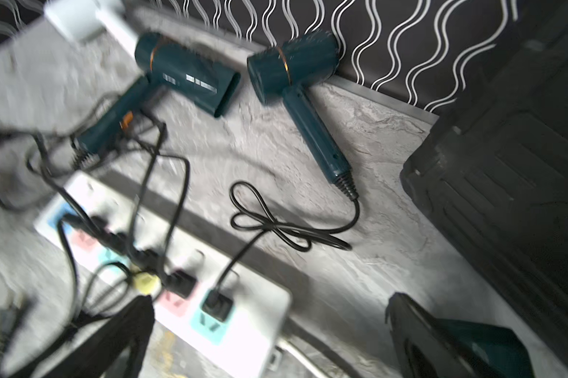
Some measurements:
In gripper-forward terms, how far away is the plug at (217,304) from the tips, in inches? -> Approximately 3.3 in.
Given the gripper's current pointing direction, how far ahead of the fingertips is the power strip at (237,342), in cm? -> The power strip at (237,342): 6.8 cm.
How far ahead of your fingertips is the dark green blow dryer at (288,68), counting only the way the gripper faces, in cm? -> Around 27.1 cm to go.
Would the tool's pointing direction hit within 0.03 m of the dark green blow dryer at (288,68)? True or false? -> false
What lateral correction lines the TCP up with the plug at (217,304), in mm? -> About 56 mm left.
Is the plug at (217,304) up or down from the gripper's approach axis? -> You'd move down.
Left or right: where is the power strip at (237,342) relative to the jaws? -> It's left for the power strip at (237,342).
